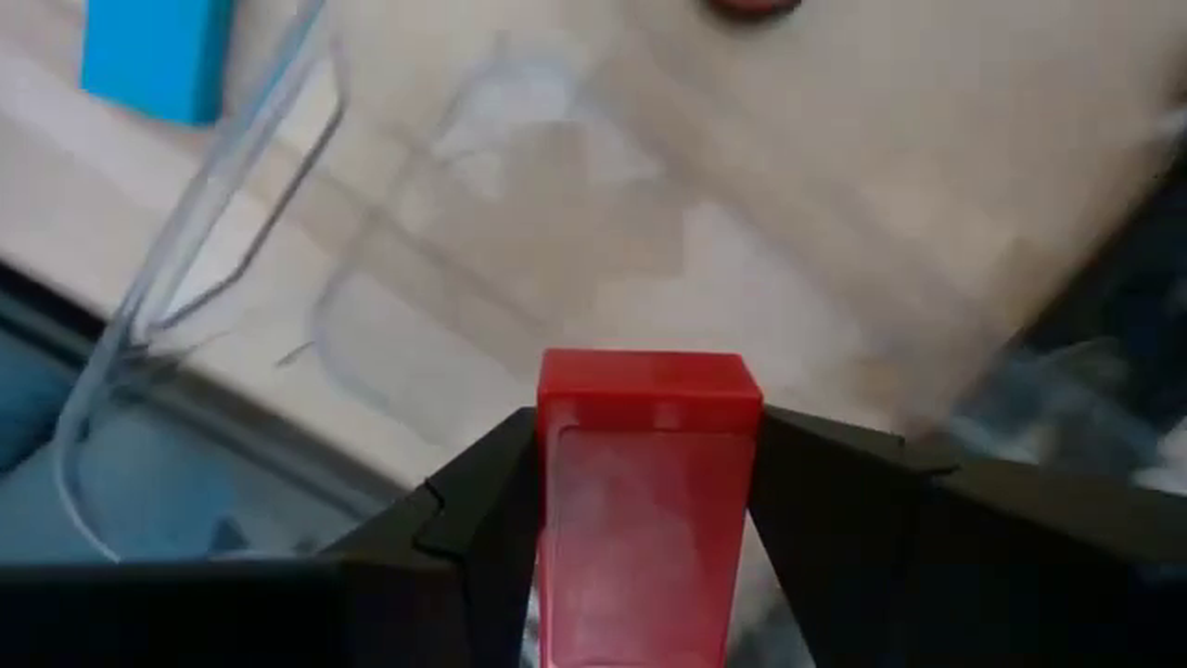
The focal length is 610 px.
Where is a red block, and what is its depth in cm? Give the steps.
Location: (650, 414)
Edge pixels: (548, 509), (744, 509)
Span in the image = 744 - 548 = 196 px
Actual span ~ 3.2 cm
Depth = focal length * actual span / span in the image = 610 * 3.2 / 196 = 10.0 cm
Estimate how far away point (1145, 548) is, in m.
0.037
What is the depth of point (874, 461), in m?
0.071
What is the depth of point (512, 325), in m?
0.239
